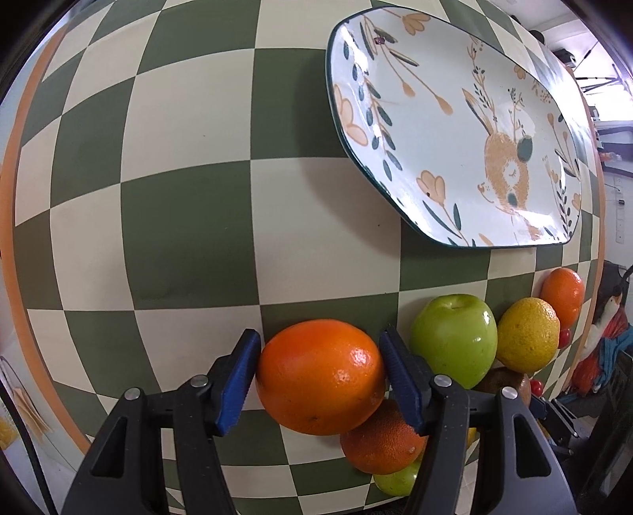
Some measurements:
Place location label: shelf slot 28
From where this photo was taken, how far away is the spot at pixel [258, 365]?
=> 10.3 cm
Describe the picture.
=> A gripper with blue-padded fingers is around an orange fruit over a green and cream checkered surface, with more fruit and a rabbit-patterned plate nearby.
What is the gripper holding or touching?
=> An orange citrus fruit
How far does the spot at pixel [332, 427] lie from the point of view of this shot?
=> 9.2 cm
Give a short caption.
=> Gripper picking fruit beside a decorated plate
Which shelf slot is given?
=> The label gives shelf slot 28.
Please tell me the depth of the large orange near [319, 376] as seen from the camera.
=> 9.0 cm
